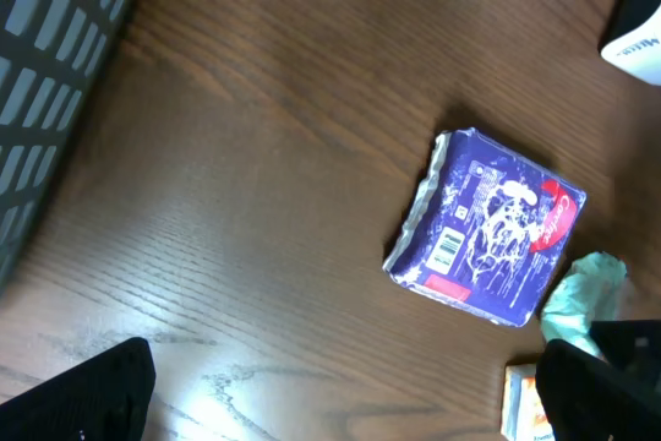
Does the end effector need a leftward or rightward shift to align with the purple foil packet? right
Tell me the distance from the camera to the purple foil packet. 0.302 meters
